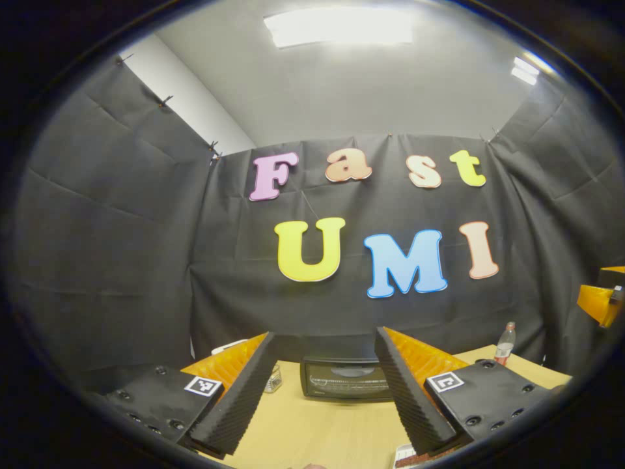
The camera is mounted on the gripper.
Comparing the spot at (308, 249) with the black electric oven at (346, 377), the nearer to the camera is the black electric oven at (346, 377).
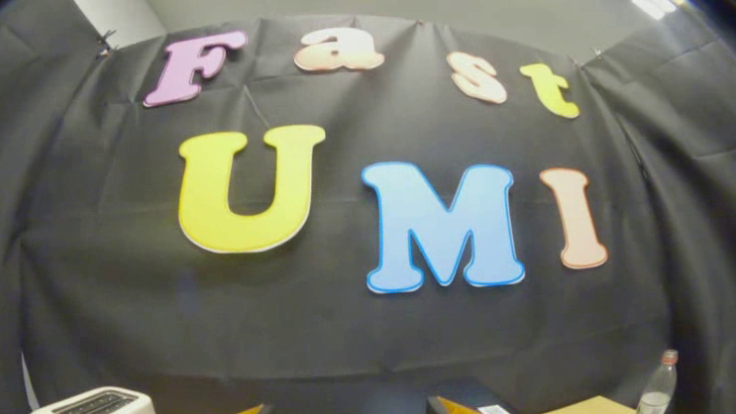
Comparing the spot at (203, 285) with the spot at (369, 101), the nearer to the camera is the spot at (203, 285).
